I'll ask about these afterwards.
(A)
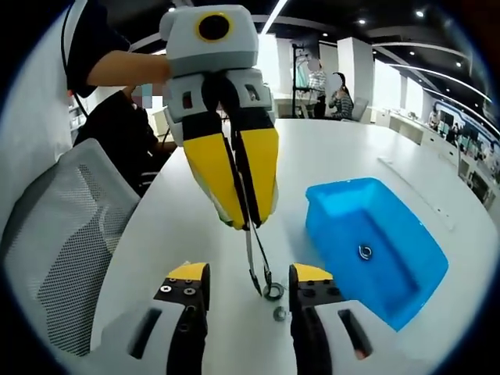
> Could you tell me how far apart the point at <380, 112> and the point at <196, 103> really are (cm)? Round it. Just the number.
346
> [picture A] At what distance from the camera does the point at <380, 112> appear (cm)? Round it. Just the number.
211
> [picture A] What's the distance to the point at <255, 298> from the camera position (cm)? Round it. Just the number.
13
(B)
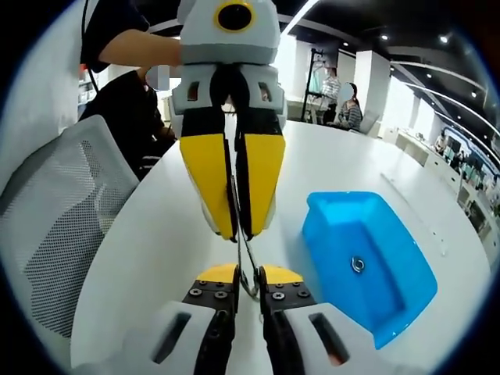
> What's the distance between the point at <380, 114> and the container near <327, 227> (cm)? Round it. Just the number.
474
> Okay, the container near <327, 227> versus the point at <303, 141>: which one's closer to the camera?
container near <327, 227>
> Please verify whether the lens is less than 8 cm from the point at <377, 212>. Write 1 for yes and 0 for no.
0
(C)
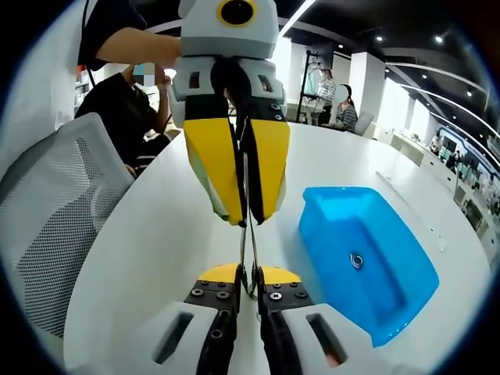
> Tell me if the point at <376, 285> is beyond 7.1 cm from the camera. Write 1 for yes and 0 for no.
1
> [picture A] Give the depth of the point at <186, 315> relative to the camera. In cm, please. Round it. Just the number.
5
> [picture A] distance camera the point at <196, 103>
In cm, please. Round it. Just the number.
9
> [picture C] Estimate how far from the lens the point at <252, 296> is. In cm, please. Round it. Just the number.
12
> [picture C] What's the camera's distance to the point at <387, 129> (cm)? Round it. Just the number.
210
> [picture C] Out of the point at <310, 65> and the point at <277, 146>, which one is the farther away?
point at <310, 65>
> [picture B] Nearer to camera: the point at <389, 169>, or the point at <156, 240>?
point at <156, 240>
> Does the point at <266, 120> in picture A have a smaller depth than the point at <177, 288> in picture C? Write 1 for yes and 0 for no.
1
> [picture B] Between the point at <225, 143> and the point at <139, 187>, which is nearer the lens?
point at <225, 143>
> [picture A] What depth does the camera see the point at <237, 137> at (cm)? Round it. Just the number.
8
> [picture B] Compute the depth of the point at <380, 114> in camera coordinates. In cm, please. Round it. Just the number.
291
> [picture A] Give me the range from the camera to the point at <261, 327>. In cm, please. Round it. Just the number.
10
